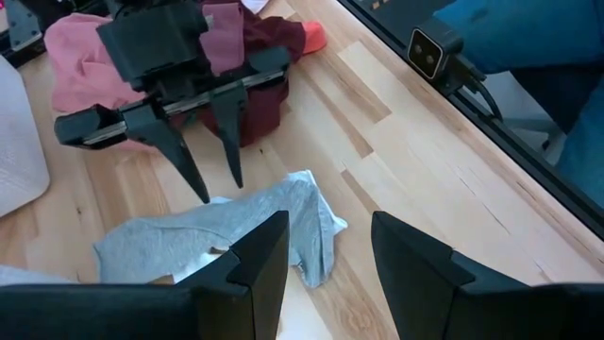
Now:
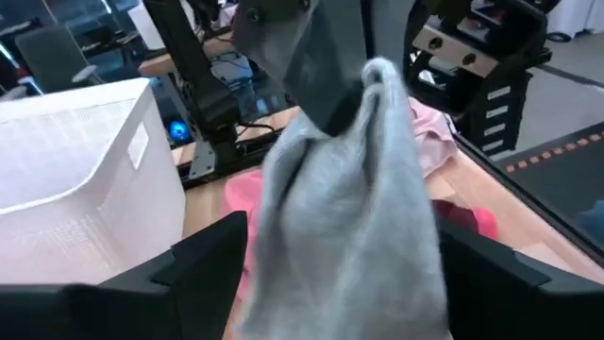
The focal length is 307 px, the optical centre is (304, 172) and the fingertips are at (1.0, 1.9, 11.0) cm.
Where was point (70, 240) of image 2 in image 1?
out of view
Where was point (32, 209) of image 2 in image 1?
out of view
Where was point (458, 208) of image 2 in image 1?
[286, 21]
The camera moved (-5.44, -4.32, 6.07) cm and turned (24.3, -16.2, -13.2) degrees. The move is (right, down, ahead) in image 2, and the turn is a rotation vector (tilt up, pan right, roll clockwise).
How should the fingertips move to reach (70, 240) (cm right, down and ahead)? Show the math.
Same point in image 1: out of view, so can't triangulate
Estimated depth ≈ 24.9 cm
Right of the camera ≈ -19.3 cm
Down from the camera ≈ 5.6 cm
From the fingertips = (right, down, depth) − fingertips = (-19.3, 5.6, 24.9) − (1.0, 1.9, 11.0) = (-20.3, 3.7, 13.9) cm
If I closed now, would that point be between the fingertips? no
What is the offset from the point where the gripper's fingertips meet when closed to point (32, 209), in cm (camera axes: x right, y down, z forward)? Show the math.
Same point in image 1: out of view, so can't triangulate
Estimated depth ≈ 22.2 cm
Right of the camera ≈ -20.0 cm
Down from the camera ≈ 2.7 cm
From the fingertips = (right, down, depth) − fingertips = (-20.0, 2.7, 22.2) − (1.0, 1.9, 11.0) = (-21.0, 0.8, 11.2) cm
If I closed now, would that point be between the fingertips? no
